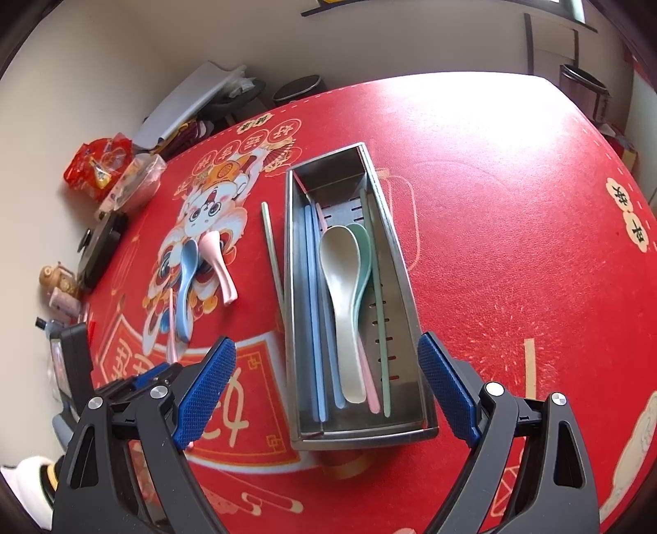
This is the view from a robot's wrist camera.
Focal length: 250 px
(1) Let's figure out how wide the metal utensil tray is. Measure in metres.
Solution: 0.094 metres
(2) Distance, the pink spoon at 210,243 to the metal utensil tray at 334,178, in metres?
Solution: 0.179 metres
